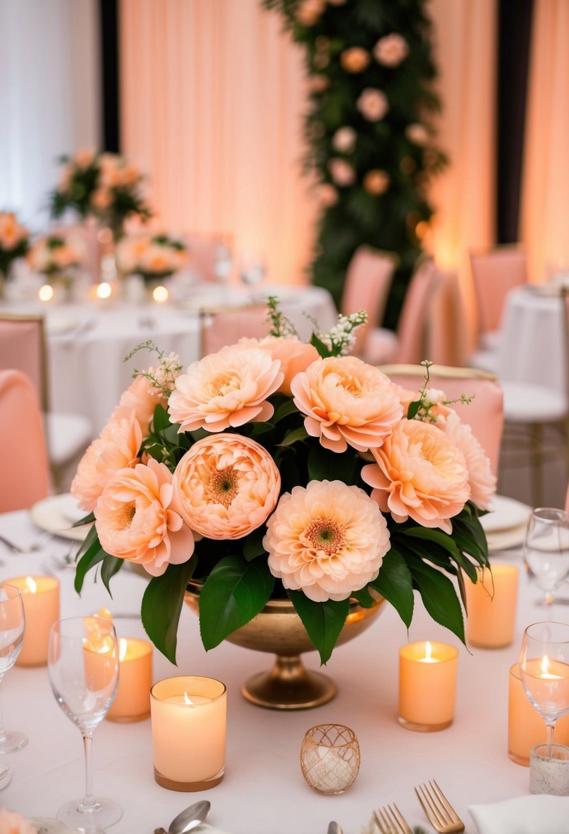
[INFO] physical length of the wine glass at (84, 699): 0.19 m.
[INFO] estimated width of the tea light candle at (189, 732): 0.07 m.
[INFO] physical length of the tea light candle at (189, 732): 0.10 m.
